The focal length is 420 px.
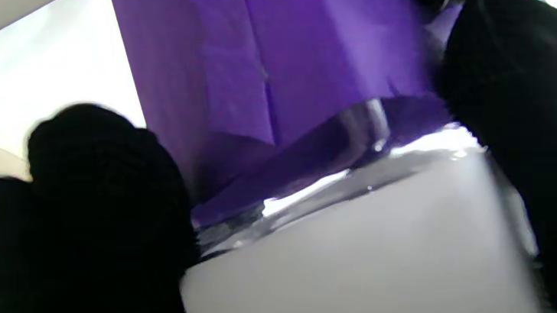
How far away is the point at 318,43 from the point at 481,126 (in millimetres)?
31

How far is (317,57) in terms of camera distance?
0.079 metres

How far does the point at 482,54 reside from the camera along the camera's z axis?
0.071 meters

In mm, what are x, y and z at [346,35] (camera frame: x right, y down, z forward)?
(12, -22, 79)

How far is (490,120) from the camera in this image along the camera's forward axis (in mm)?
70

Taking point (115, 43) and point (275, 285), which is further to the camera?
point (115, 43)

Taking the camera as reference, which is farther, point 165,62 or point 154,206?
point 165,62

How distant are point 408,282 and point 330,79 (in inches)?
1.47

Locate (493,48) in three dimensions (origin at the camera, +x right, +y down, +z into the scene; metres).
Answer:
(0.034, -0.017, 0.070)

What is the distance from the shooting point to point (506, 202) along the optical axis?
2.56 inches

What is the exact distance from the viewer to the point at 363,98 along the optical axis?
7.7cm

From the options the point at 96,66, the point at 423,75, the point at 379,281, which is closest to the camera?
the point at 379,281

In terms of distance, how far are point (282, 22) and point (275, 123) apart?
0.063ft

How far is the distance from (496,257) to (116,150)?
61mm

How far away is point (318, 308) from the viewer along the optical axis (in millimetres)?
66

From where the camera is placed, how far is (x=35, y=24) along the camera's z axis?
0.488m

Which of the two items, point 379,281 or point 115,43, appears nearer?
point 379,281

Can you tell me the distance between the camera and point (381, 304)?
0.064m

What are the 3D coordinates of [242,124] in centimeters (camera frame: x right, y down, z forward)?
(-0.7, -0.6, 8.0)

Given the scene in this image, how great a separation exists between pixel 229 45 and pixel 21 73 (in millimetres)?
465

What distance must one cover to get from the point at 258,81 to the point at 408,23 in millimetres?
34

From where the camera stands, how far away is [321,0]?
0.079 metres

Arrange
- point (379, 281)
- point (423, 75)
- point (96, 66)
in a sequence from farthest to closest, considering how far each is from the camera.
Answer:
point (96, 66) > point (423, 75) > point (379, 281)
